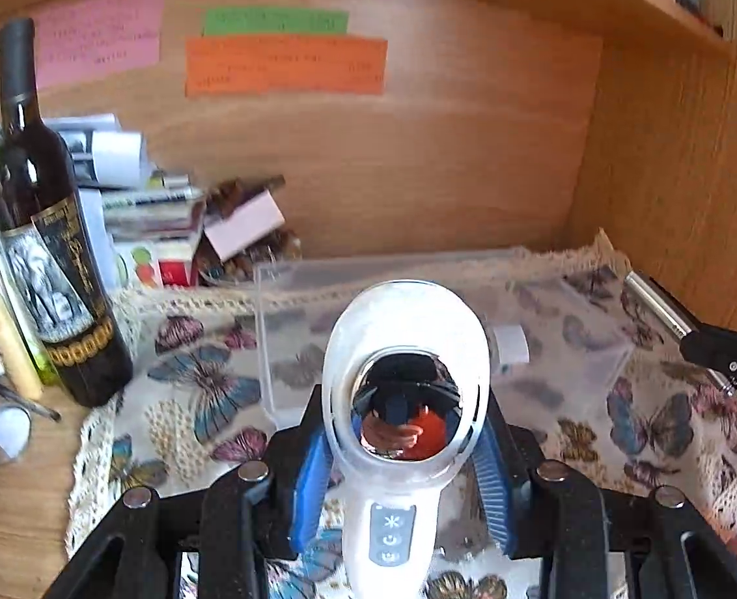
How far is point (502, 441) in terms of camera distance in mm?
89

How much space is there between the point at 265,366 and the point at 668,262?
0.46 meters

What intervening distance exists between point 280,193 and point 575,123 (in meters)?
0.41

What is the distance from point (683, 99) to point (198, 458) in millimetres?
593

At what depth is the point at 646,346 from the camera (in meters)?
0.36

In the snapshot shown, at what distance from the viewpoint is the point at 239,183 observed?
0.36 meters

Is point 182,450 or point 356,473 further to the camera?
point 182,450

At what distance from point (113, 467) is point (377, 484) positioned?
22.6 centimetres

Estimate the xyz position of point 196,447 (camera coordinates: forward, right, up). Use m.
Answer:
(0.245, -0.120, -0.101)

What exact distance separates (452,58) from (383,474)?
440mm

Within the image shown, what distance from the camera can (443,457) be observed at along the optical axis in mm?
95

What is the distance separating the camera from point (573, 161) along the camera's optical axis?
1.654ft

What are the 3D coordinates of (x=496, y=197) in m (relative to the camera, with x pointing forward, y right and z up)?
(0.507, 0.170, 0.137)

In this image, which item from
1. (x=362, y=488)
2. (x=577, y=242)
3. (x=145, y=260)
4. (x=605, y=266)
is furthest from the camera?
(x=577, y=242)

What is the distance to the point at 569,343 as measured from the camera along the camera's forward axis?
1.201ft

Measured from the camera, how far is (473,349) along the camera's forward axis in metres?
0.10

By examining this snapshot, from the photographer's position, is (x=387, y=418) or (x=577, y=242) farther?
(x=577, y=242)

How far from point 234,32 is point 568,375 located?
1.497 feet

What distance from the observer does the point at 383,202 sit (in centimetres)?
46.6

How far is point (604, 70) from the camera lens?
42.0 cm

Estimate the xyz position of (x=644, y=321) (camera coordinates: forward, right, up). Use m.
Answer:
(0.407, 0.337, -0.029)

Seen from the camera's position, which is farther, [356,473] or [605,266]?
[605,266]

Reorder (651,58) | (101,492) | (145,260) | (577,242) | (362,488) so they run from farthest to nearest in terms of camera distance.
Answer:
(577,242) → (651,58) → (145,260) → (101,492) → (362,488)
